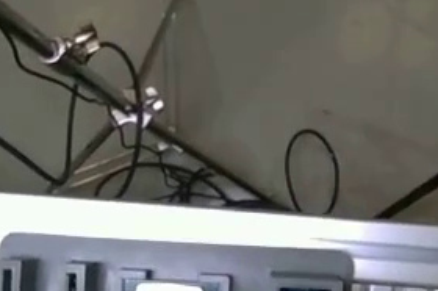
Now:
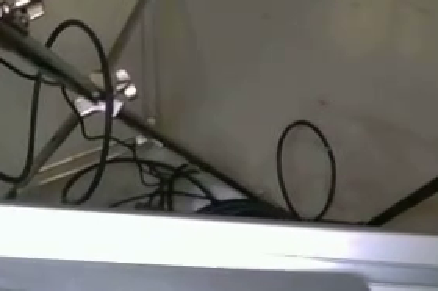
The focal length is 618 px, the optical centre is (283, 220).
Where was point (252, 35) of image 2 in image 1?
[263, 50]
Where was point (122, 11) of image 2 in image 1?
[145, 29]
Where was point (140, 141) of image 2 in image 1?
[161, 147]
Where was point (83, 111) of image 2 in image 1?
[118, 123]
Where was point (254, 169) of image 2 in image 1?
[264, 173]
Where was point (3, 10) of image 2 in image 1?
[67, 45]
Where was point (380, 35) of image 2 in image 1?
[380, 50]
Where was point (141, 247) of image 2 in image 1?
[191, 231]
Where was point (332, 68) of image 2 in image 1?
[336, 80]
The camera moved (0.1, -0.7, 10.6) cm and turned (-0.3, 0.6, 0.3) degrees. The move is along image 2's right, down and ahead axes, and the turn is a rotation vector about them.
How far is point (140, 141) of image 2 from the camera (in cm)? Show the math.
Same point in image 1: (161, 147)
Lens distortion: small
Corrected for the turn = (161, 147) rotated by (0.3, -0.6, -0.3) degrees = (154, 144)
Shift in x = 154 − 140 = 14 px
Pixels from centre = 154 − 283 = -129 px
Depth = (focal length × move right − pixels from centre × move ahead) / shift = (618 × 0.1 − (-129) × 10.6) / 14 = (61.8 − (-1367.4)) / 14 = 1429.2 / 14 = 102.1 cm
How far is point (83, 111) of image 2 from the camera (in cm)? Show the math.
Same point in image 1: (118, 123)
Lens distortion: small
Corrected for the turn = (118, 123) rotated by (0.3, -0.6, -0.3) degrees = (110, 120)
Shift in x = 110 − 83 = 27 px
Pixels from centre = 110 − 283 = -173 px
Depth = (focal length × move right − pixels from centre × move ahead) / shift = (618 × 0.1 − (-173) × 10.6) / 27 = (61.8 − (-1833.8)) / 27 = 1895.6 / 27 = 70.2 cm
